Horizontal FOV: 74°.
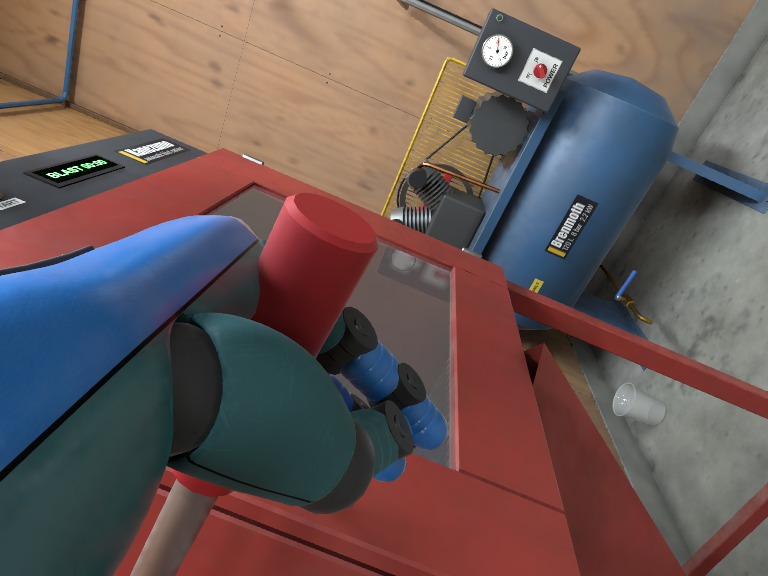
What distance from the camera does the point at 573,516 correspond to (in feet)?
1.813

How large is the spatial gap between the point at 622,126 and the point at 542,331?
3.033 ft

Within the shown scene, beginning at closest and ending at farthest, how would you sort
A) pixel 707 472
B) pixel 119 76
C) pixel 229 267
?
pixel 229 267, pixel 707 472, pixel 119 76

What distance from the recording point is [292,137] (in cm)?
218.9

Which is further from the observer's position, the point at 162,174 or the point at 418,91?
the point at 418,91

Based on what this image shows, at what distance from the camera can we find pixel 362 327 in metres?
0.157

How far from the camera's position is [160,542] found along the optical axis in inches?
6.31

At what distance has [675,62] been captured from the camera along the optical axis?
1.905m

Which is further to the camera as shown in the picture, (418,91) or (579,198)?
(418,91)

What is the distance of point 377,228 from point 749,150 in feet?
5.083

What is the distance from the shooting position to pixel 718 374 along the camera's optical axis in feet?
2.786

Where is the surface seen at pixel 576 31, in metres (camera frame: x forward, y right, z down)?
(1.903, 0.723, -0.963)

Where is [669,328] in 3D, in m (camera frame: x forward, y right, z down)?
(1.690, 0.952, 0.135)

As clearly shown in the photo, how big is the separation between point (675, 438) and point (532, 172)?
2.928 feet

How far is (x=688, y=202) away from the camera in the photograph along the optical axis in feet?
6.181

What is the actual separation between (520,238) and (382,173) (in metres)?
0.792

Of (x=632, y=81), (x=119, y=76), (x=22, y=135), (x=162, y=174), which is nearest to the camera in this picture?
(x=162, y=174)

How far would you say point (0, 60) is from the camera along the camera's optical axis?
220.7cm

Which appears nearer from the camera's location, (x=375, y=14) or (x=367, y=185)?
(x=375, y=14)

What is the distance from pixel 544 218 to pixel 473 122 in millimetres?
373

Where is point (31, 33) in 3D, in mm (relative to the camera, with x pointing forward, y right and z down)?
(2145, -1491, -1077)

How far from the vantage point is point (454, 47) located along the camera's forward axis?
1974mm

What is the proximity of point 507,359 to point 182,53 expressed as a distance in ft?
6.914
